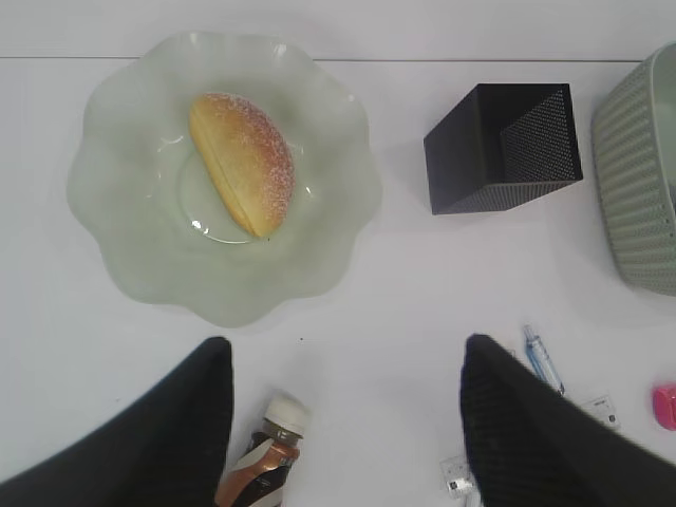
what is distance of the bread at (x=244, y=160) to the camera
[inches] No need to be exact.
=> I'd say 15 inches.
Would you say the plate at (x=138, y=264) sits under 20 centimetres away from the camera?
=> No.
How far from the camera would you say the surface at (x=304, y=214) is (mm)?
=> 434 millimetres from the camera.
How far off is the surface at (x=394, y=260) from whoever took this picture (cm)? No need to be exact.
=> 45 centimetres or so.
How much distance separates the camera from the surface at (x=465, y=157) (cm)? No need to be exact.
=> Around 38 centimetres.
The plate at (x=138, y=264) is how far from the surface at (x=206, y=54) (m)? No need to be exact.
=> Approximately 0.17 metres.
